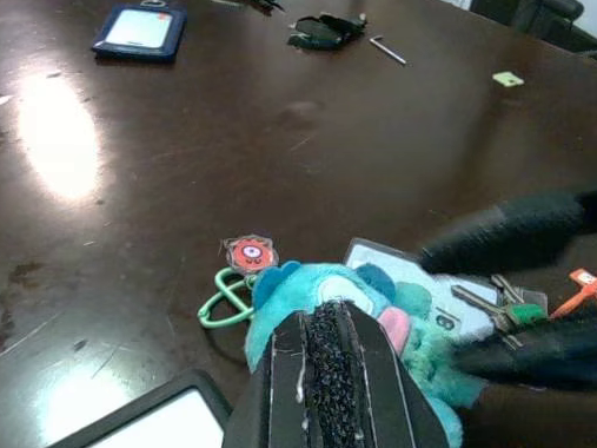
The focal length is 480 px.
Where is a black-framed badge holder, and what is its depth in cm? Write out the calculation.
Location: (140, 31)
Opposite edges: (103, 26), (182, 33)
Size in pixels = √((182 − 103)² + (33 − 26)²) = 79 px
Actual size ≈ 6.9 cm
Distance from the camera = focal length × actual size / size in pixels = 480 × 6.9 / 79 = 41.9 cm
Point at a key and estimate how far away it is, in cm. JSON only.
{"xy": [496, 314], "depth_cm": 23.8}
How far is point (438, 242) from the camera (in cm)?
16.3
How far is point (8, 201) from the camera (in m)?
0.269
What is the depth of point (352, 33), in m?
0.470
